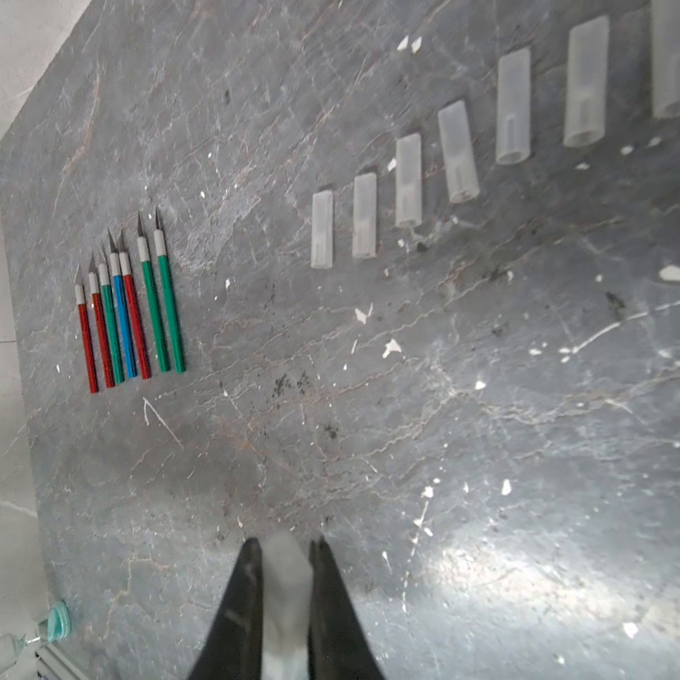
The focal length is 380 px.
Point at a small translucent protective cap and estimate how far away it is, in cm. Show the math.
Pixel: (511, 128)
Endpoints: (513, 52), (513, 163)
Apparent span = 163 - 52 = 111 px
Real span ≈ 4.6 cm
Distance from the camera = focal length · real span / apparent span = 380 · 4.6 / 111 = 15.7 cm
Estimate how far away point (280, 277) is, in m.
0.251
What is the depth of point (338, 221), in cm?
22.2
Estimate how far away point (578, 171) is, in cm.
15.3
